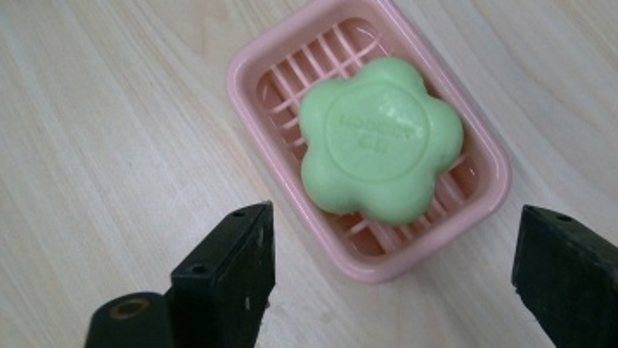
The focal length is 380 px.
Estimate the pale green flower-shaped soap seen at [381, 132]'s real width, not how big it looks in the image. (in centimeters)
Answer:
Roughly 5.8cm.
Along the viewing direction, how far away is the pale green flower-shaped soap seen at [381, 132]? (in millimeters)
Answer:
Roughly 138mm.
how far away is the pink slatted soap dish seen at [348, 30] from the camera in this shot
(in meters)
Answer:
Roughly 0.176m.
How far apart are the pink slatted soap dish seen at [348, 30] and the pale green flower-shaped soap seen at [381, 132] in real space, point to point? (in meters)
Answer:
Roughly 0.068m.
